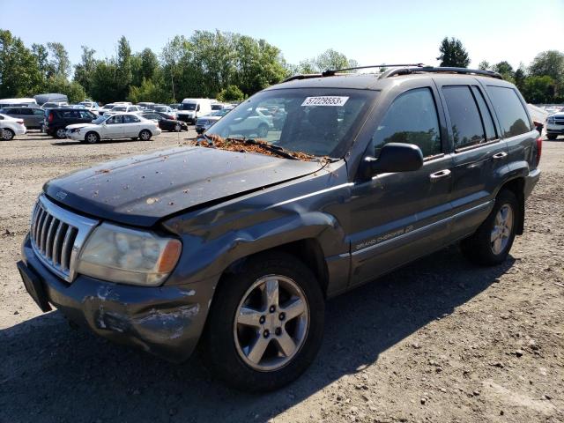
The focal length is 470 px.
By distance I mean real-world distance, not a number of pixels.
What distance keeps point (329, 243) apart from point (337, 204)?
26 centimetres

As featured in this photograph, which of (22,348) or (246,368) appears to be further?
(22,348)

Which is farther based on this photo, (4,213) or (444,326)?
(4,213)

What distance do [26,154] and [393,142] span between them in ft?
53.3

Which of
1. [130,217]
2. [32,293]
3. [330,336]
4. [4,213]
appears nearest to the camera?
[130,217]

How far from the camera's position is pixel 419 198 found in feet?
11.6

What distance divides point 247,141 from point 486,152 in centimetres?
223

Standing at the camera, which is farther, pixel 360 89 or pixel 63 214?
pixel 360 89

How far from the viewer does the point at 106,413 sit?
2.60 m

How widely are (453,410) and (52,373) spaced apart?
246 centimetres

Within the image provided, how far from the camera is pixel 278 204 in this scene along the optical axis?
264 cm

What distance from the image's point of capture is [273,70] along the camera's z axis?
7725 cm

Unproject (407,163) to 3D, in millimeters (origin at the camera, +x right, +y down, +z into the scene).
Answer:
(803, -307, 2980)

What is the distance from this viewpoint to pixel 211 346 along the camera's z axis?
8.18ft

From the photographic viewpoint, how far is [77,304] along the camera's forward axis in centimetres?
241

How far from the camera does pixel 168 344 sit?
2.35 metres

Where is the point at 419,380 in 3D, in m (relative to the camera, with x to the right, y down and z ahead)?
(0.87, 1.06, 2.92)

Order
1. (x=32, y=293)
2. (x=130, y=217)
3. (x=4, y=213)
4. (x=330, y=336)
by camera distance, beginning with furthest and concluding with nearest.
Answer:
(x=4, y=213)
(x=330, y=336)
(x=32, y=293)
(x=130, y=217)

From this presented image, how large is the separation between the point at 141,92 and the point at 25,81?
1734 cm

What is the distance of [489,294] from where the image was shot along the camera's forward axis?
418 centimetres

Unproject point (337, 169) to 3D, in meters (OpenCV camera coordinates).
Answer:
(0.36, -0.27, 2.99)

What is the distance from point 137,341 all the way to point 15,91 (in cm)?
8320

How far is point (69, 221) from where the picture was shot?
2596mm
